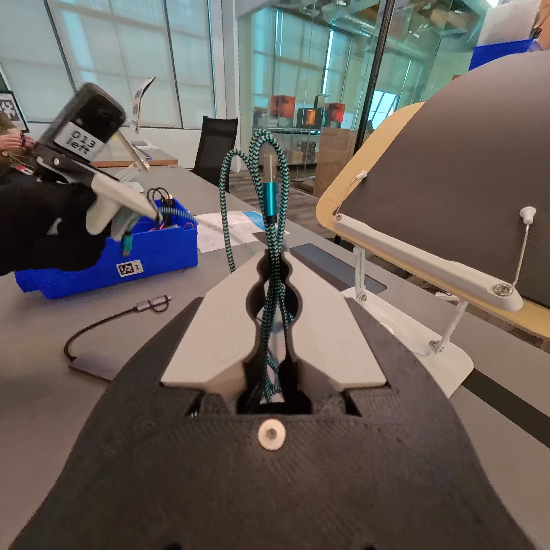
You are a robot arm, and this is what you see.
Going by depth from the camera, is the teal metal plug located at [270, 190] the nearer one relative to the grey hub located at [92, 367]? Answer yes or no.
yes

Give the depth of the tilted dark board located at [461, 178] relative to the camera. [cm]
The depth is 26.8 centimetres.

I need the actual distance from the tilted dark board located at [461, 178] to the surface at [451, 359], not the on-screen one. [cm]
25.4 centimetres

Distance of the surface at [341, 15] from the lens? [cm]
It's about 418.1 centimetres away.

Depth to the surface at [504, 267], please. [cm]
It's roughly 21.0 centimetres from the lens.

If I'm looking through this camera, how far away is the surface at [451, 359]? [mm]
The surface at [451, 359] sits about 344 millimetres away.

